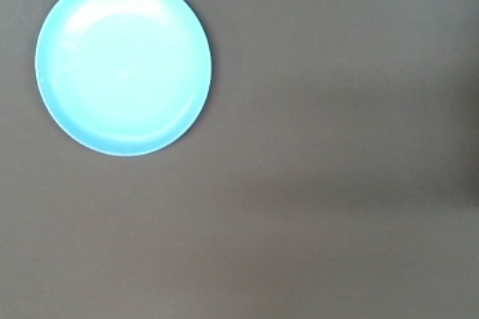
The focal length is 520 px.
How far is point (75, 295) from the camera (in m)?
0.639
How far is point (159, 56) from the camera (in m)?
0.542
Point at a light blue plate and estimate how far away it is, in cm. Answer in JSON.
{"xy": [123, 53], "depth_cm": 54.4}
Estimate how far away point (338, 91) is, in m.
0.547
